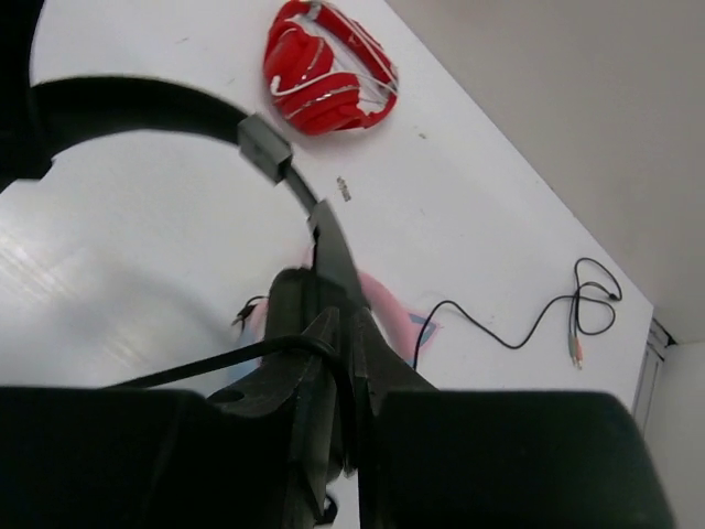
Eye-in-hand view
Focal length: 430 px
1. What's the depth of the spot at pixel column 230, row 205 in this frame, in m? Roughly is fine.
0.44 meters
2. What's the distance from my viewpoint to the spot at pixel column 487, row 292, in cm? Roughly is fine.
58 centimeters
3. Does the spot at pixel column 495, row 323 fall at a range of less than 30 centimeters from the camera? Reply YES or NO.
NO
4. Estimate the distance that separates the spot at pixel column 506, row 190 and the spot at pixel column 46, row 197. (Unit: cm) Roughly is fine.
58 centimeters
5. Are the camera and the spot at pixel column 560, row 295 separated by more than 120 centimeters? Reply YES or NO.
NO
